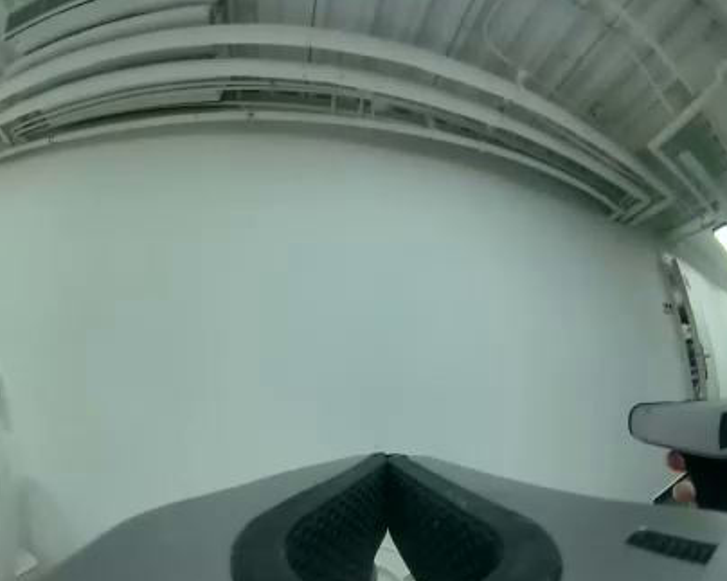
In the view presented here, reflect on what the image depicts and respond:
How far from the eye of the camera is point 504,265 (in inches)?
50.11

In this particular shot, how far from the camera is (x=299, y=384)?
2.833ft

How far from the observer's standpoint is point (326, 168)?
1278mm

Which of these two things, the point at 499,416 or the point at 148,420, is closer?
the point at 148,420

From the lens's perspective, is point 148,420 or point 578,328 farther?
point 578,328

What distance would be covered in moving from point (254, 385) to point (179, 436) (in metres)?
0.310

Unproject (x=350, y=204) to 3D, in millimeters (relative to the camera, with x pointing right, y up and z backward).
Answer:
(-62, 390, -1214)

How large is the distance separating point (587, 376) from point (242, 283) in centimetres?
170.1

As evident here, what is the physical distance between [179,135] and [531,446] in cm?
226.8

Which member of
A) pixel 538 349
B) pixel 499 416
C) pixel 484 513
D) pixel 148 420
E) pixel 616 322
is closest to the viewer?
pixel 484 513

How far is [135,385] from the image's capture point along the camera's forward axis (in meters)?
0.744

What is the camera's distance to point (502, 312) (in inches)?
45.47

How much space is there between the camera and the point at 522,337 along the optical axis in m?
1.124

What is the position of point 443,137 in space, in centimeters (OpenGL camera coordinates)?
(42.0, 83.6, -136.1)

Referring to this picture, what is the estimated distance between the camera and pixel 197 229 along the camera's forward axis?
3.345 feet

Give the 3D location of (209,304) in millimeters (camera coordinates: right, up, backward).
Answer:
(-554, -42, -911)

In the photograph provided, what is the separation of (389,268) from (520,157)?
115.3 centimetres

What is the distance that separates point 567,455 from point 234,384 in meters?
1.464

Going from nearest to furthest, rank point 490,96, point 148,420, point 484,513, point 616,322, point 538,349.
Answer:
point 484,513 → point 148,420 → point 538,349 → point 490,96 → point 616,322

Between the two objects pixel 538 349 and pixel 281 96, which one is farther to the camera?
pixel 281 96

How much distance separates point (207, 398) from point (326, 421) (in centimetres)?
40.5

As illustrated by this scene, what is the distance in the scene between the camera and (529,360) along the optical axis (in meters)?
1.082

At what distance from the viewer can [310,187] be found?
1.208 m
